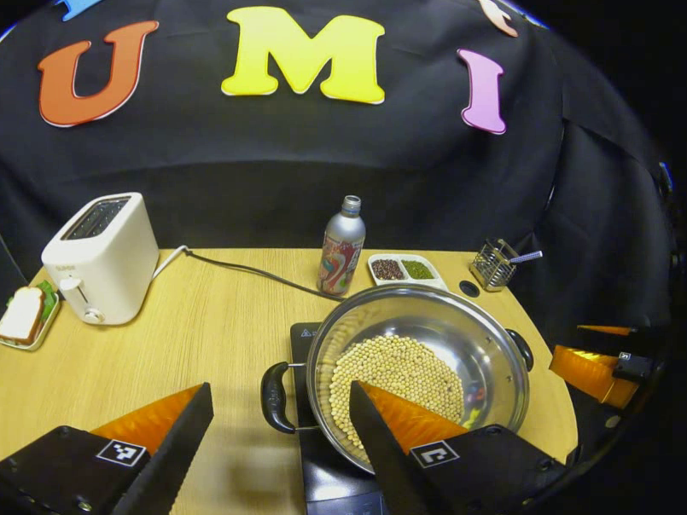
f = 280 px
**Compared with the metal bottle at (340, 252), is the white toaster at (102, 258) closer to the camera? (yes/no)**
Yes

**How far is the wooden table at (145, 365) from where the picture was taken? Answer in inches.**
Around 10.4 in.

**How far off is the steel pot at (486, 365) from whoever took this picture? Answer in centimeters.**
Roughly 29.8 cm.

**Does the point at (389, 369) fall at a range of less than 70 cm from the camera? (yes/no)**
Yes

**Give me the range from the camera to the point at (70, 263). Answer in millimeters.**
Somewhere near 203 mm.

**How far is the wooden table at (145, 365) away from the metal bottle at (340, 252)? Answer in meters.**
It's about 0.336 m.

